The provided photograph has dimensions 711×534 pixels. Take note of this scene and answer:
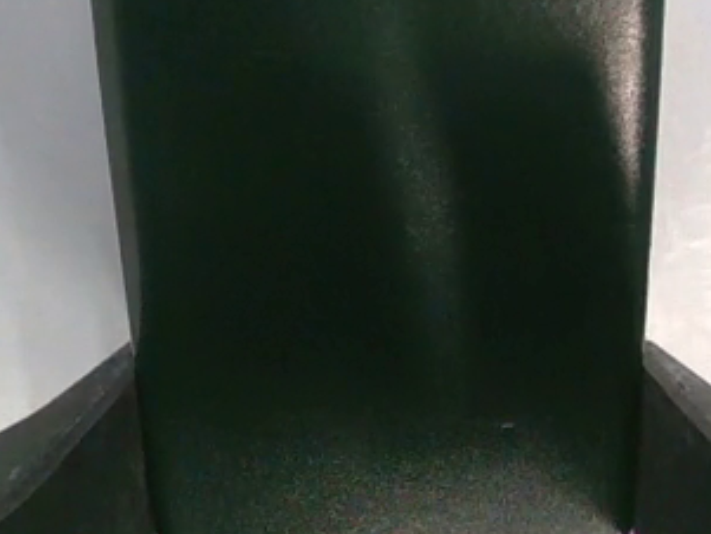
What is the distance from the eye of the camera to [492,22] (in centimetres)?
11.1

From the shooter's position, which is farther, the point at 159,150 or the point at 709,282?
the point at 709,282

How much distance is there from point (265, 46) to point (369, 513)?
2.60 inches

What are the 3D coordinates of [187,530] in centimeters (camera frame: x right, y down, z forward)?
(-1.6, 2.6, 9.2)

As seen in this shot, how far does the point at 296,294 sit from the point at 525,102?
3.9 centimetres

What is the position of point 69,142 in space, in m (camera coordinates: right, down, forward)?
(-0.045, -0.020, 0.149)

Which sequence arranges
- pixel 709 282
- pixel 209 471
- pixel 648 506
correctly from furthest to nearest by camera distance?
1. pixel 709 282
2. pixel 209 471
3. pixel 648 506

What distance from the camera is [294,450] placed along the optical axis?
129 mm

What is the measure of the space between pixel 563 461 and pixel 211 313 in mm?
50

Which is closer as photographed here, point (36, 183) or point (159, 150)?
point (159, 150)

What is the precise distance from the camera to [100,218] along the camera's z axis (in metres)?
0.15

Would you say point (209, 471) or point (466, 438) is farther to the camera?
point (466, 438)

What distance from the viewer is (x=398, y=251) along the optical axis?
120 mm

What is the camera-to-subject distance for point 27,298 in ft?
0.52

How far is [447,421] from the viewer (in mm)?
127

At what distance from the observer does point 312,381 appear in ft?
0.41

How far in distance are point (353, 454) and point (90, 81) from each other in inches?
2.78

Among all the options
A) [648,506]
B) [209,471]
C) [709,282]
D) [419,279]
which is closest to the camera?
[648,506]

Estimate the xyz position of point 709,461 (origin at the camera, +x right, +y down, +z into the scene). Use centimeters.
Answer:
(3.6, 2.0, 9.3)

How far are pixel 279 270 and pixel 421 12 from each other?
0.123 feet

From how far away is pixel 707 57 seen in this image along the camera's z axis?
0.14m

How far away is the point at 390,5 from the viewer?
111 millimetres
